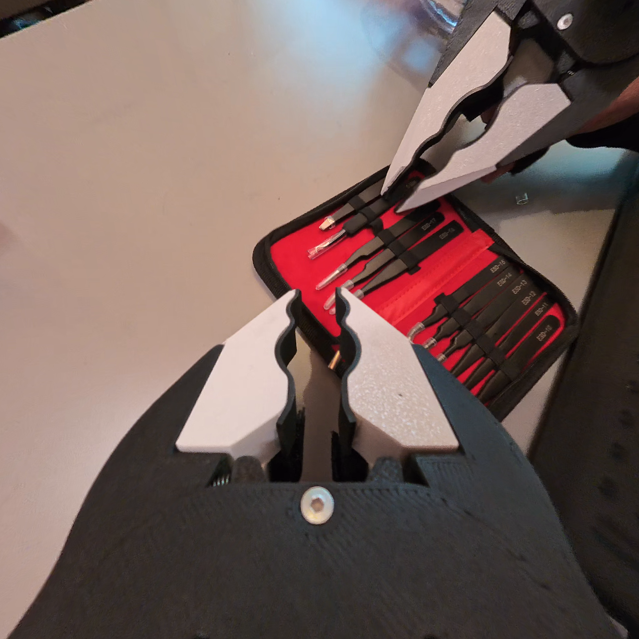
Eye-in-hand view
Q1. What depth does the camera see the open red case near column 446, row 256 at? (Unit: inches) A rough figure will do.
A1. Roughly 8 inches.

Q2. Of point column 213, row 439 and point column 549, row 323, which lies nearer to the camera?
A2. The nearer one is point column 213, row 439.

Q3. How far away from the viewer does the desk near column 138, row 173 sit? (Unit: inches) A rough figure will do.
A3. Roughly 8 inches from the viewpoint.

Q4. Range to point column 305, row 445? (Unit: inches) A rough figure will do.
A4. It's 6 inches away.

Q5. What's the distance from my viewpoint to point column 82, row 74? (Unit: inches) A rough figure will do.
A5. Somewhere near 9 inches.

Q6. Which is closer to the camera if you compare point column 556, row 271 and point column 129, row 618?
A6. Point column 129, row 618 is nearer.

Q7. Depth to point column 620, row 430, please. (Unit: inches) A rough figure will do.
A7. About 6 inches from the camera.

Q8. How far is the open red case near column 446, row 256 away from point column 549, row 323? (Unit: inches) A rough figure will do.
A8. Somewhere around 3 inches.

